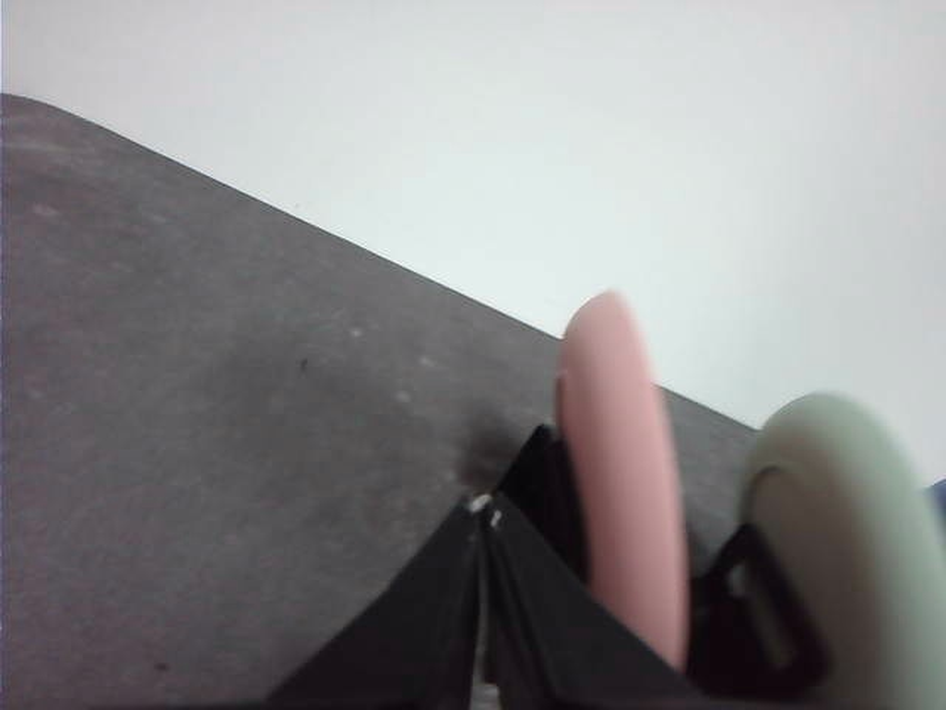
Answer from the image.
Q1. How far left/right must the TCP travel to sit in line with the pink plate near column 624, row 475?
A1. The arm's lateral step to align the jaws with the pink plate near column 624, row 475 is 5.6cm right.

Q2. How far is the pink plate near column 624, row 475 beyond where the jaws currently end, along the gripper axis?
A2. For the fingertips to be even with the pink plate near column 624, row 475, the arm must advance 13.6cm.

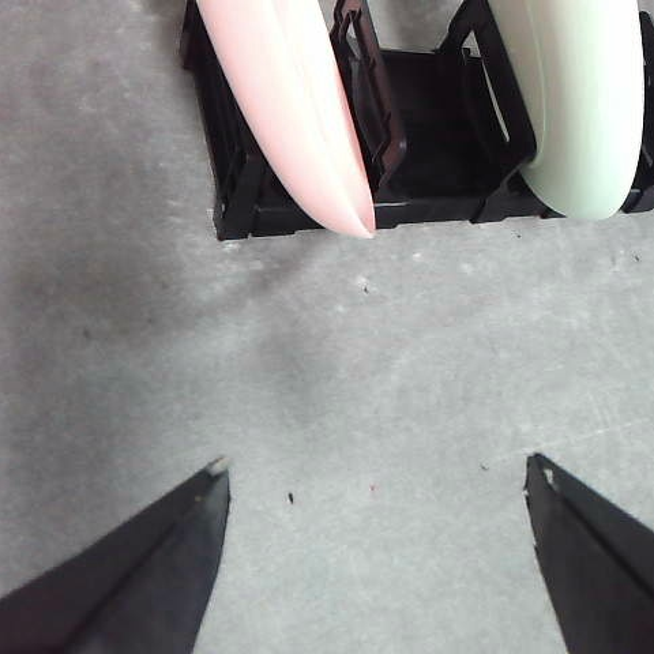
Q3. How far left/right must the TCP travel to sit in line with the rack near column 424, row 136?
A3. The arm's lateral step to align the jaws with the rack near column 424, row 136 is 2.7cm right.

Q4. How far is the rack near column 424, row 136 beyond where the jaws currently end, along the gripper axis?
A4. For the fingertips to be even with the rack near column 424, row 136, the arm must advance 30.3cm.

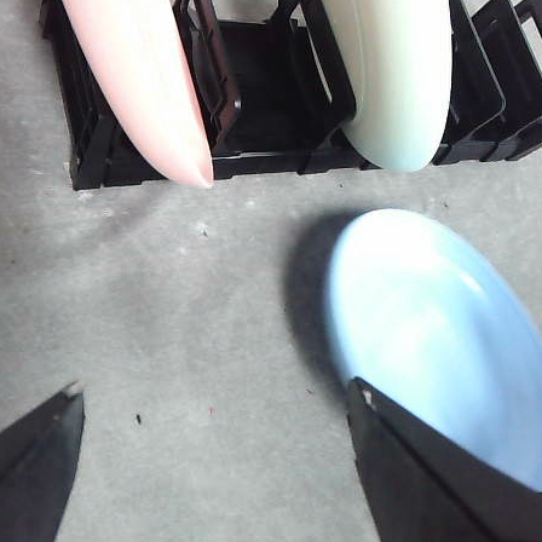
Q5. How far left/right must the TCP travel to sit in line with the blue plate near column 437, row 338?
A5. The arm's lateral step to align the jaws with the blue plate near column 437, row 338 is 15.8cm right.

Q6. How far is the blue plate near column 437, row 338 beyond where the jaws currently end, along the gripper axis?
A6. For the fingertips to be even with the blue plate near column 437, row 338, the arm must advance 25.1cm.

